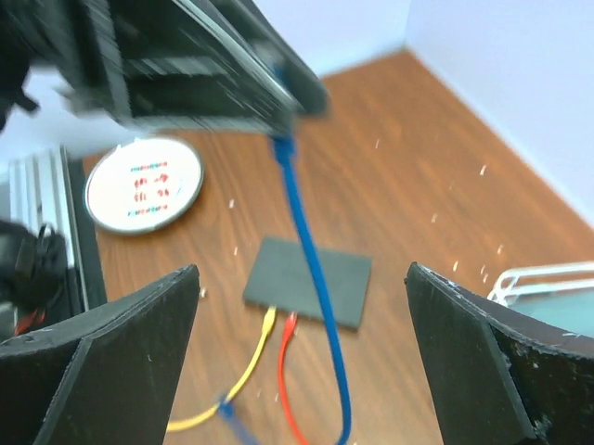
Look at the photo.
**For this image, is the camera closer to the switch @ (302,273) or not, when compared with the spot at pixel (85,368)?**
No.

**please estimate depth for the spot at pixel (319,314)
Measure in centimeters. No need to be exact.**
About 47 cm.

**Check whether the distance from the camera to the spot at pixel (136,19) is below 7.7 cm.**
No.

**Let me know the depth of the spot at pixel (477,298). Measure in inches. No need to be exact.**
4 in or so.

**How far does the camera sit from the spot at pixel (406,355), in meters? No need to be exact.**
Somewhere near 0.46 m.

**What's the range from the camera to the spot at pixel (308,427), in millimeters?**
Depth: 427 mm.

